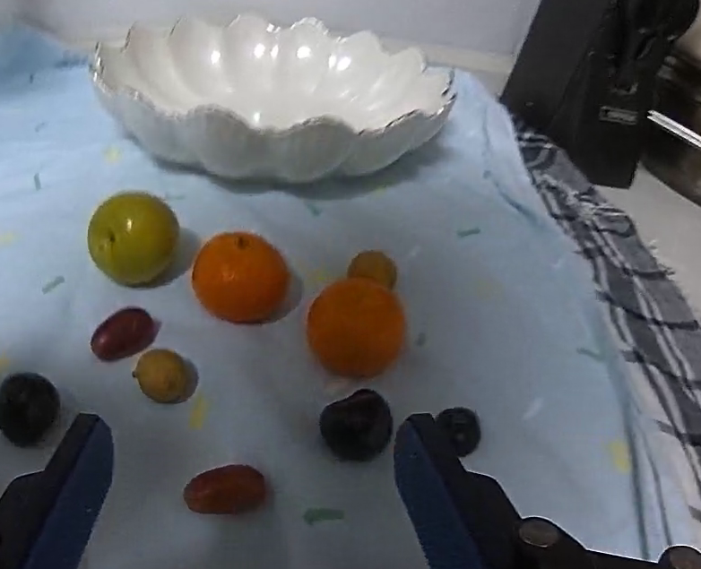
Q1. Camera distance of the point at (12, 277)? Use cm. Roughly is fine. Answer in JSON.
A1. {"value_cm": 25}

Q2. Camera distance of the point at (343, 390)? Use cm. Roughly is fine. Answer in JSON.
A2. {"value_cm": 24}

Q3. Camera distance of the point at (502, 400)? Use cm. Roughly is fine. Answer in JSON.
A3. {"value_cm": 24}

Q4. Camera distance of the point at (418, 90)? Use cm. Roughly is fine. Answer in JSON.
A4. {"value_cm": 44}

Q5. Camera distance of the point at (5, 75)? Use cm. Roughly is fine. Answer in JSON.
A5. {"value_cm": 45}

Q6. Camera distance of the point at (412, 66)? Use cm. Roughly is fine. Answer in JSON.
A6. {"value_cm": 46}

